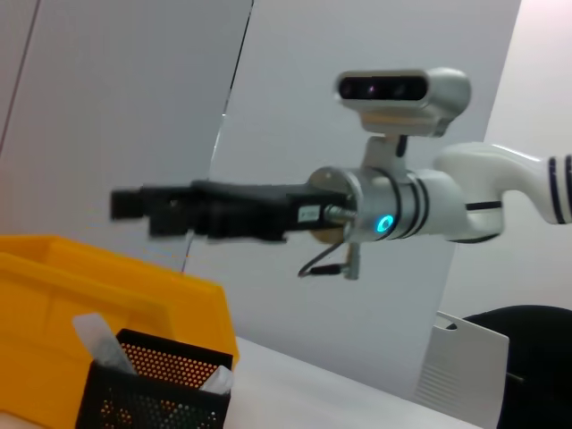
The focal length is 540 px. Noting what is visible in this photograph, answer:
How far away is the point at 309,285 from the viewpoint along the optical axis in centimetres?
85.6

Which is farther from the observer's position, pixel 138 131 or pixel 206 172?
pixel 206 172

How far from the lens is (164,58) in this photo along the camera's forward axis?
70.5 centimetres

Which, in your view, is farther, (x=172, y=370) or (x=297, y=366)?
(x=297, y=366)

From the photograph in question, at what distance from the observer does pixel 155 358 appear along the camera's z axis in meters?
0.335

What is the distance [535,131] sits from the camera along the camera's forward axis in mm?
1963

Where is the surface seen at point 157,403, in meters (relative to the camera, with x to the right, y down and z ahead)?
(-0.059, 0.090, 0.265)

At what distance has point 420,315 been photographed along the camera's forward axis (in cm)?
82.5

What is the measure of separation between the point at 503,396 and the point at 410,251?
887 mm

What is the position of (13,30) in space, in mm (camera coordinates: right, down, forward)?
(-236, -166, 487)

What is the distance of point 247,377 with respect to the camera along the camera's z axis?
64.8 cm

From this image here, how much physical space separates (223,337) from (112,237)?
261 millimetres

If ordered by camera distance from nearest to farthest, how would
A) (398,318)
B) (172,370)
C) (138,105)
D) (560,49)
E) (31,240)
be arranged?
1. (172,370)
2. (31,240)
3. (138,105)
4. (398,318)
5. (560,49)

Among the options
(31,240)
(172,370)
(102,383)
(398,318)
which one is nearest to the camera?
(102,383)

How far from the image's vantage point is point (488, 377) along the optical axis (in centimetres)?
150.6

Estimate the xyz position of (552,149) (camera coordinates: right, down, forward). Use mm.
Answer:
(965, -240, 1948)

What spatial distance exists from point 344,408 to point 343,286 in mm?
245

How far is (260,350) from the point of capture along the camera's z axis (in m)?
0.781

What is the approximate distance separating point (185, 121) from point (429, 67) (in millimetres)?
378

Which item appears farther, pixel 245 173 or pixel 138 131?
pixel 245 173

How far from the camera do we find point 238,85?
887mm

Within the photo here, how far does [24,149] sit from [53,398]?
0.810ft

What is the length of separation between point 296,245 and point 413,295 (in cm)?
19.4
